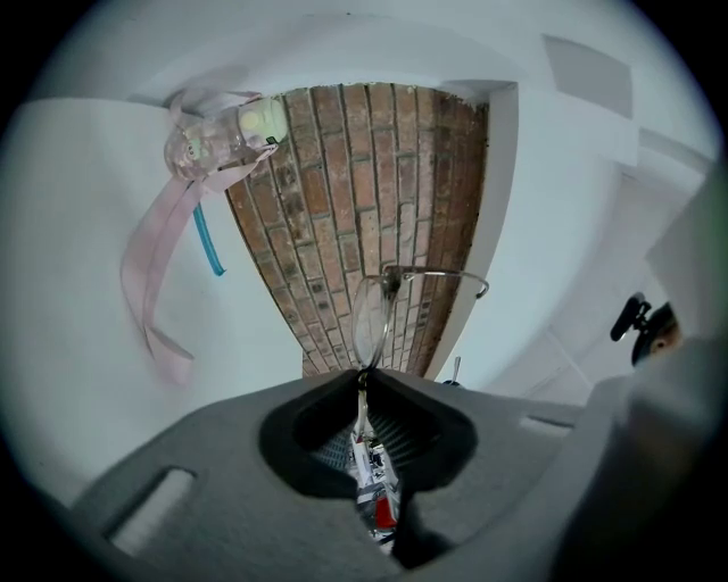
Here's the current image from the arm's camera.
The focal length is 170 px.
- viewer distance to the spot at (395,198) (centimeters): 42.5
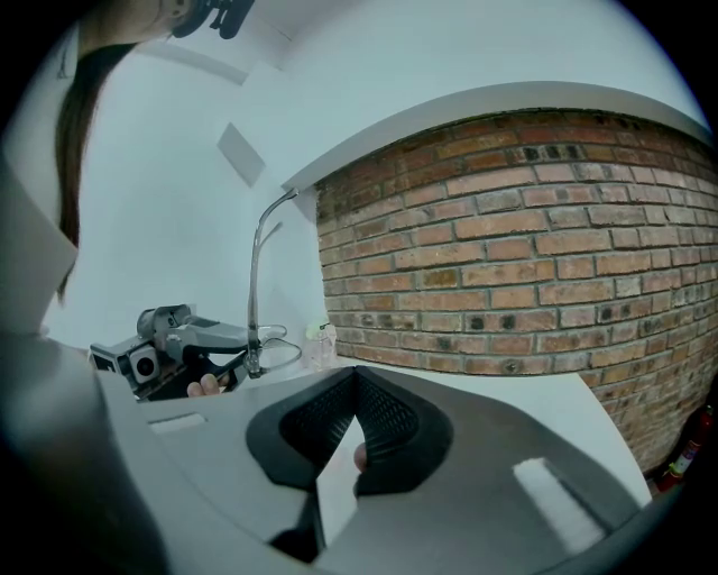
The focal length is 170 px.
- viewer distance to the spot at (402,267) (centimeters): 47.7
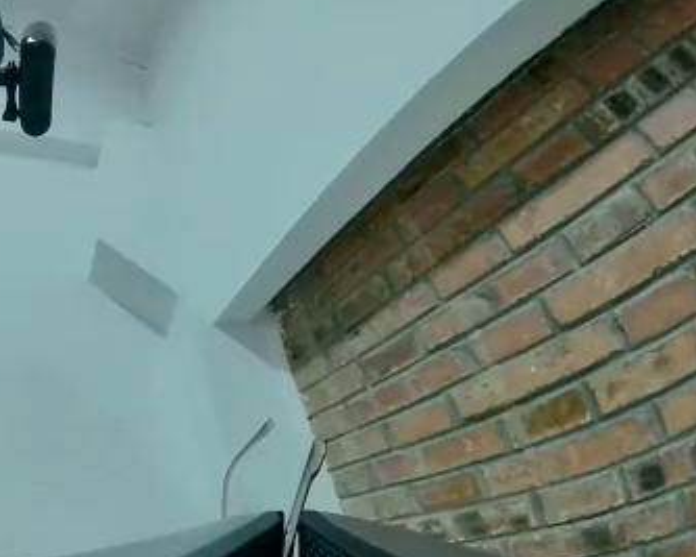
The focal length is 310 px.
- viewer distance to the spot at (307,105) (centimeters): 50.8
